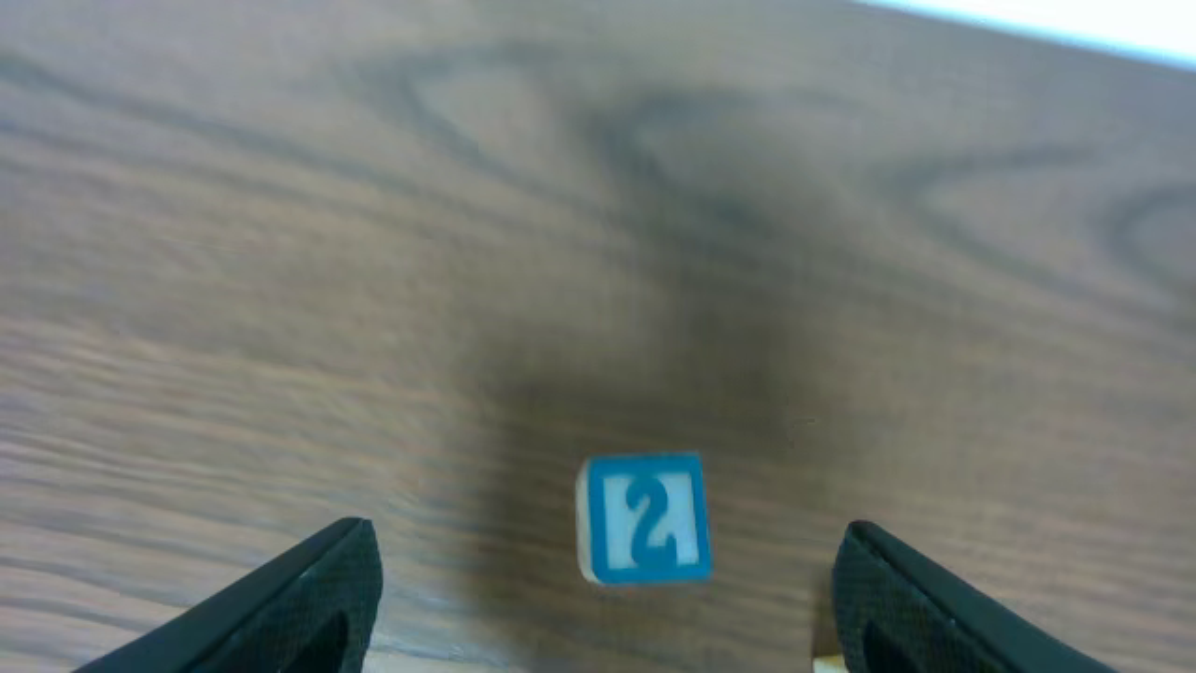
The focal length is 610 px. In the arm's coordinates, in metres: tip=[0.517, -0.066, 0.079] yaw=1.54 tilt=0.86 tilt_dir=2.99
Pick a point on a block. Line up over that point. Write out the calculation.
Block: pixel (641, 492)
Spot straight below the gripper: (558, 568)
Offset right in the picture ≈ 0.018 m
Offset up in the picture ≈ 0.018 m
Picture right, in the arm's axes = (cos(yaw), sin(yaw)) = (cos(1.54), sin(1.54)) = (0.031, 1.000)
Picture up, in the arm's axes = (-sin(yaw), cos(yaw)) = (-1.000, 0.031)
Move = offset right × picture right + offset up × picture up = 0.018 × (0.031, 1.000) + 0.018 × (-1.000, 0.031) = (-0.017, 0.019) m
Target = tip + move = (0.517, -0.066) + (-0.017, 0.019) = (0.500, -0.047) m
Distance to move = √((-0.017)² + 0.019²) = 0.025 m
Lined up to begin with (within 0.02 m)? 0.025 ≥ 0.02, so no
